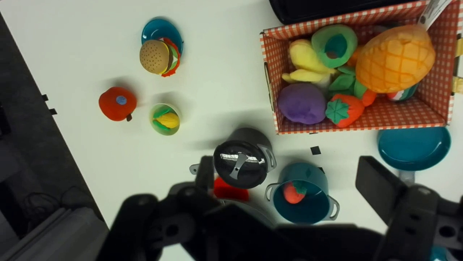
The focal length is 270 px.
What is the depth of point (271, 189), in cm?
54.9
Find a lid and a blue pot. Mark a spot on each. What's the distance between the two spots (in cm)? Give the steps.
Lid: pixel (240, 164), depth ≈ 52.3 cm
Blue pot: pixel (312, 210), depth ≈ 55.8 cm
Gap in the image plane ≈ 18.4 cm
Depth gap = 55.8 - 52.3 = 3.5 cm
Total distance = sqrt(gap in the image plane^2 + depth gap^2) = sqrt(18.4^2 + 3.5^2) = 18.7 cm
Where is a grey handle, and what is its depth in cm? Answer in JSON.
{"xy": [333, 202], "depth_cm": 51.7}
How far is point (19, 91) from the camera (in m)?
1.81
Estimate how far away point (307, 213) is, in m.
0.56
